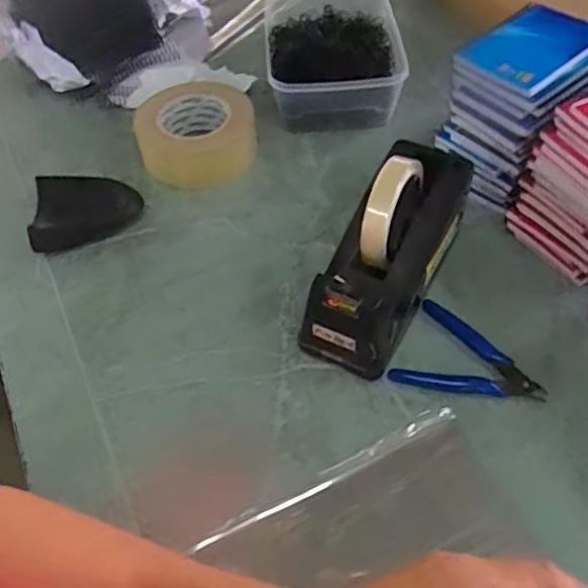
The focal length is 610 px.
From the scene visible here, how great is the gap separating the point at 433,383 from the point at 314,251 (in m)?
0.185

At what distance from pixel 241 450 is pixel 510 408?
219 mm

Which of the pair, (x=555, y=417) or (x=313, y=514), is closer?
(x=313, y=514)

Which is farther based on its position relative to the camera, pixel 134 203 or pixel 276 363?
pixel 134 203

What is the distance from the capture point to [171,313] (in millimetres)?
560

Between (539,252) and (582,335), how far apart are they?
96mm

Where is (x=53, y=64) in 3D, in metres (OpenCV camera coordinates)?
(-0.298, -0.284, 0.753)

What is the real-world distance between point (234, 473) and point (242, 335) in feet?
0.421

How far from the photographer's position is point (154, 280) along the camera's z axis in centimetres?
58.5

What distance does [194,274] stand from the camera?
59.6 cm

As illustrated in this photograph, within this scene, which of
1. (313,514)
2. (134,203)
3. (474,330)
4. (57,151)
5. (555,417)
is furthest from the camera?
(57,151)

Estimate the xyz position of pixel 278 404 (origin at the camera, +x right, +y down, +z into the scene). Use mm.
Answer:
(-13, 92, 505)

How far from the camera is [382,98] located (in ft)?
2.299

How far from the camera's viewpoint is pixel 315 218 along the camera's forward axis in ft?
2.094

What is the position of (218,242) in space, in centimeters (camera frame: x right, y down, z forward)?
(-7.7, -5.2, 62.2)

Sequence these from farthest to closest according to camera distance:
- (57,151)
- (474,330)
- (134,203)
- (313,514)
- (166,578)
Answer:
(57,151)
(134,203)
(474,330)
(313,514)
(166,578)

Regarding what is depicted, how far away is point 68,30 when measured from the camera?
79.9cm

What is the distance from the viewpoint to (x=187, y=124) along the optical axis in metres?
0.727

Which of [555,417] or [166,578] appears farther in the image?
[555,417]

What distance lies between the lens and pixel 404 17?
3.200 feet

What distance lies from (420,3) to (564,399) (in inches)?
28.16

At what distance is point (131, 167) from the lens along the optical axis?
2.263ft

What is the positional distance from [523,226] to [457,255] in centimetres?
7.3
